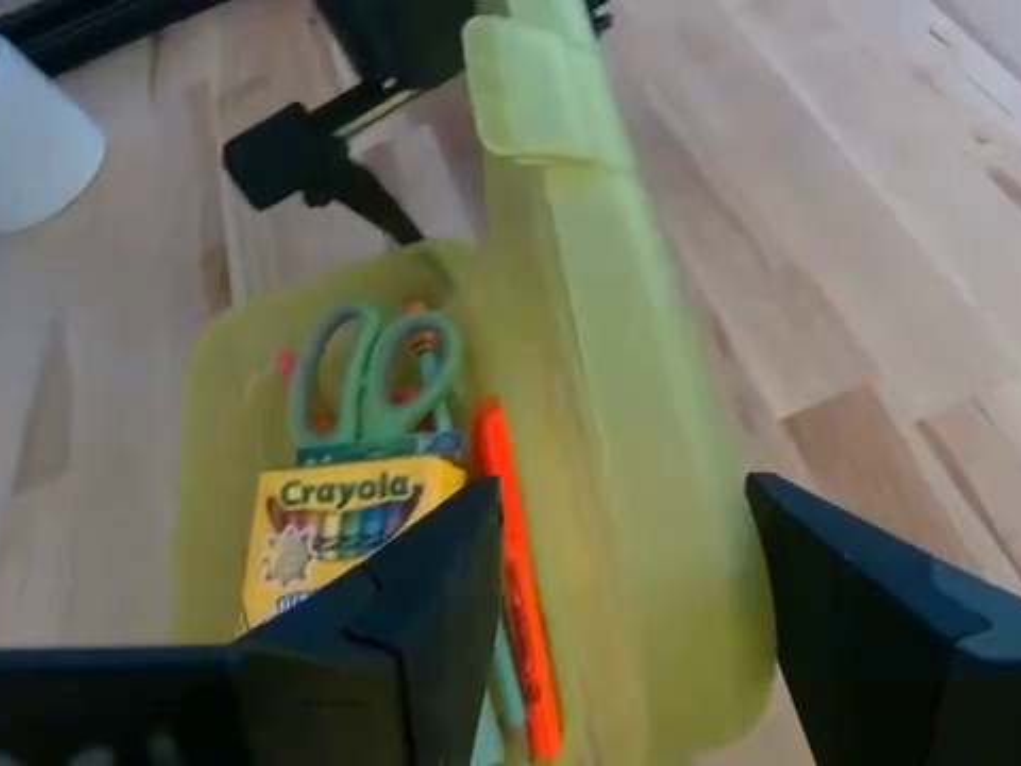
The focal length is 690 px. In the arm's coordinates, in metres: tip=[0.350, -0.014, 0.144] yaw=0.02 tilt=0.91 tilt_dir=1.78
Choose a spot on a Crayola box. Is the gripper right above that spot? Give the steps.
Crayola box: pixel (335, 509)
Going straight down, the gripper lands at: (706, 654)
Error right in the picture ≈ -0.117 m
Error up in the picture ≈ 0.042 m
Picture right, in the arm's axes = (cos(yaw), sin(yaw)) = (cos(0.02), sin(0.02)) = (1.000, 0.020)
Picture up, in the arm's axes = (-sin(yaw), cos(yaw)) = (-0.020, 1.000)
Move = error right × picture right + error up × picture up = -0.117 × (1.000, 0.020) + 0.042 × (-0.020, 1.000) = (-0.118, 0.040) m
Target = tip + move = (0.350, -0.014) + (-0.118, 0.040) = (0.232, 0.026) m
Length of the move = √((-0.118)² + 0.040²) = 0.125 m
Lined up (within 0.02 m)? 0.125 ≥ 0.02, so no
